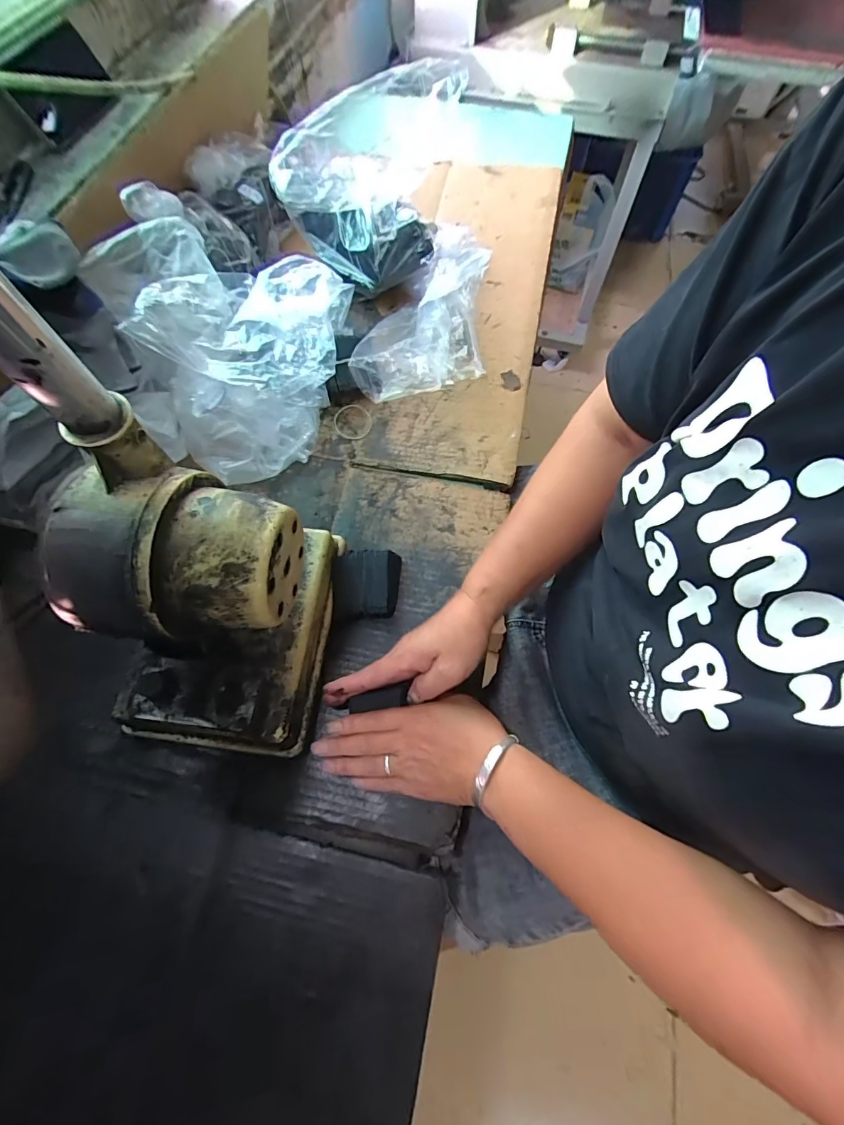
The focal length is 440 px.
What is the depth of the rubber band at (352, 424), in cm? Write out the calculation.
Edge pixels: (333, 422), (373, 422)
True span ~ 5.3 cm
Span in pixels = 373 - 333 = 40 px
Distance = focal length * true span / span in pixels = 440 * 5.3 / 40 = 58.3 cm
